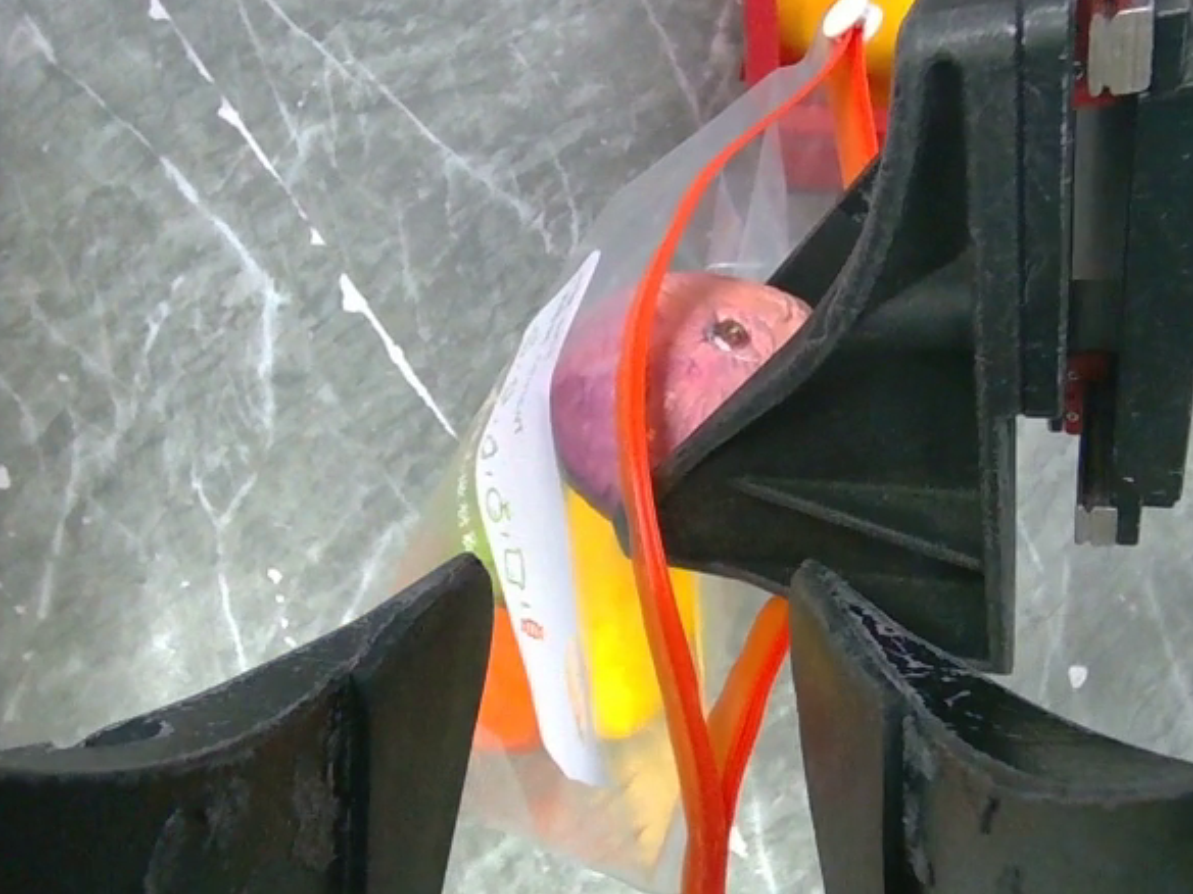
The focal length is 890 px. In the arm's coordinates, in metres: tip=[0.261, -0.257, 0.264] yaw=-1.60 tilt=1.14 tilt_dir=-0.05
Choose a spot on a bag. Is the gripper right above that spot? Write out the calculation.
Bag: at (581, 445)
Where the gripper would land: (630, 649)
Error right in the image ≈ -0.012 m
Error up in the image ≈ 0.030 m
Image right, in the arm's axes = (cos(yaw), sin(yaw)) = (cos(-1.60), sin(-1.60)) = (-0.029, -1.000)
Image up, in the arm's axes = (-sin(yaw), cos(yaw)) = (1.000, -0.029)
Move = error right × image right + error up × image up = -0.012 × (-0.029, -1.000) + 0.030 × (1.000, -0.029) = (0.030, 0.011) m
Target = tip + move = (0.261, -0.257) + (0.030, 0.011) = (0.291, -0.246) m
Distance to move = √(0.030² + 0.011²) = 0.032 m
Lined up (within 0.02 m)? 0.032 ≥ 0.02, so no
